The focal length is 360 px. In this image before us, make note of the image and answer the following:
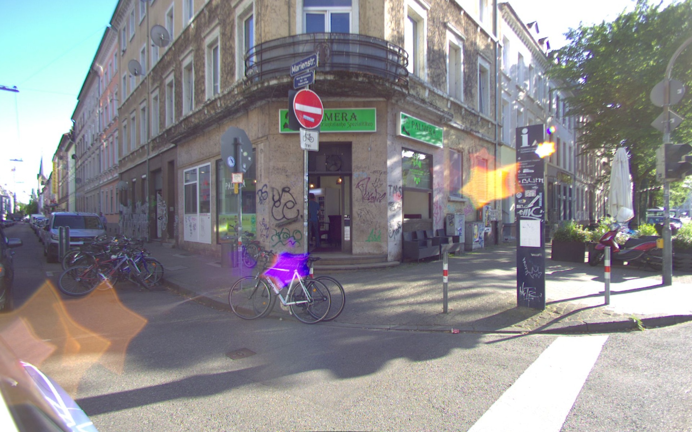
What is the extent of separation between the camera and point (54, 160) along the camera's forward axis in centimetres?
7560

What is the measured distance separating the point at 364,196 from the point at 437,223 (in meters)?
3.30

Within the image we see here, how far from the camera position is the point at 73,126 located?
48.5 m

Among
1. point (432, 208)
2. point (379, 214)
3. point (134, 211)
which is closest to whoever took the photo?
point (379, 214)

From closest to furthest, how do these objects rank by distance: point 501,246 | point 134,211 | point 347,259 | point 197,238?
point 347,259 < point 197,238 < point 501,246 < point 134,211

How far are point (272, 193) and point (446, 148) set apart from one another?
6299 millimetres

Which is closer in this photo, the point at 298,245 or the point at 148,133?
the point at 298,245

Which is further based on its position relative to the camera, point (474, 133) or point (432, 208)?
point (474, 133)

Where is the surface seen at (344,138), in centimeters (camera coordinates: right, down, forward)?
(10, -193, 935)

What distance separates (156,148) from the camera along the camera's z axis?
17896mm

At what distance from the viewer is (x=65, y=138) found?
5619 centimetres

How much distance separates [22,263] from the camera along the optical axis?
1260cm

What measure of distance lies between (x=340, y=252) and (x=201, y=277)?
144 inches

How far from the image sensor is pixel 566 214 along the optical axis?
27.4m

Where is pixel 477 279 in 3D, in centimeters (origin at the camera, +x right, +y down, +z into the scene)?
(298, 138, 782)

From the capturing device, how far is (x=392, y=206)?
942cm

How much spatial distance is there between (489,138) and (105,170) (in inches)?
1170

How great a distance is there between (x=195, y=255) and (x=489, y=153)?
12.5 m

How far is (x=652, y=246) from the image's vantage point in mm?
9611

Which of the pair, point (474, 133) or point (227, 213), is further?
point (474, 133)

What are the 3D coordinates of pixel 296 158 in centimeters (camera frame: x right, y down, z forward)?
(-115, -143, 935)

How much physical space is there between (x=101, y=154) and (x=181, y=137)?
23258 mm

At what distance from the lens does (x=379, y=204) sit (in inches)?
367
